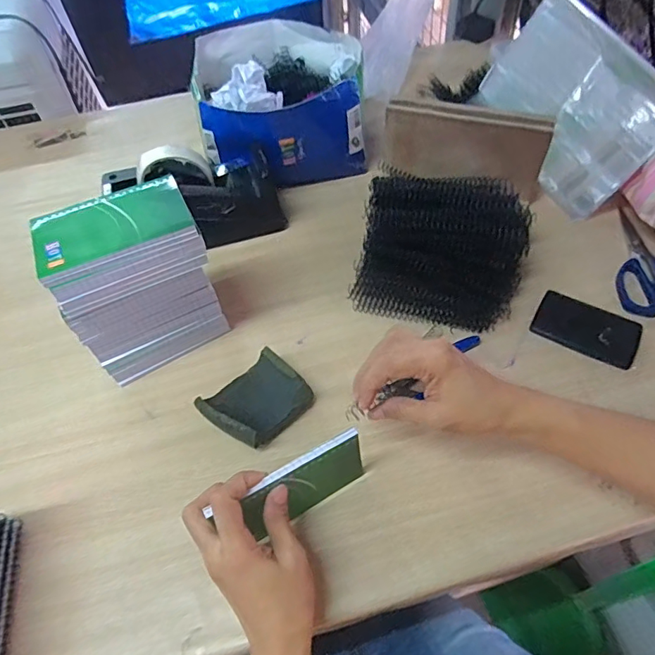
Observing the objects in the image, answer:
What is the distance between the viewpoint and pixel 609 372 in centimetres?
50.5

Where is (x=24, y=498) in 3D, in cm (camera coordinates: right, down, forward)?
(-28.1, 15.8, 45.2)

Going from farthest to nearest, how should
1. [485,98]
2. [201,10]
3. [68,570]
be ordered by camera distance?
[201,10]
[485,98]
[68,570]

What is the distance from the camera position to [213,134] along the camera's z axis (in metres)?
0.615

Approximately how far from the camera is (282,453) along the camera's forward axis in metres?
0.468

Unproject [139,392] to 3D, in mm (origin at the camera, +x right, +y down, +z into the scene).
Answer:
(-200, 69, 518)

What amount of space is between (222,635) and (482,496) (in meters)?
0.244

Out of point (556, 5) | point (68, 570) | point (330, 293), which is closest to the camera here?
point (68, 570)

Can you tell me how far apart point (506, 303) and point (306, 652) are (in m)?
0.374

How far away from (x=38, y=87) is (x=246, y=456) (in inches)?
30.22

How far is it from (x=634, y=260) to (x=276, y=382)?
0.448 m

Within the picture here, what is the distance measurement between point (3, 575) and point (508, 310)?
1.738 ft

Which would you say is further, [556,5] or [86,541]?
[556,5]

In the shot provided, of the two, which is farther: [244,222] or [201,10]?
[201,10]

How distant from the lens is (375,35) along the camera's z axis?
2.835 feet

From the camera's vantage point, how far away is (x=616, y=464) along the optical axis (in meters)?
0.366

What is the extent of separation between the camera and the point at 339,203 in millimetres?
669

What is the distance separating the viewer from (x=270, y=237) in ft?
2.113

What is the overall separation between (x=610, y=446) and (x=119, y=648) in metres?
0.413

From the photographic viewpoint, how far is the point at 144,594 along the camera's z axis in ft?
1.338

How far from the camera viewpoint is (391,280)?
0.553 m

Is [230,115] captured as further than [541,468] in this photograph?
Yes

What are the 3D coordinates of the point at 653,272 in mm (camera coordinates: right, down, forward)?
(383, -64, 574)
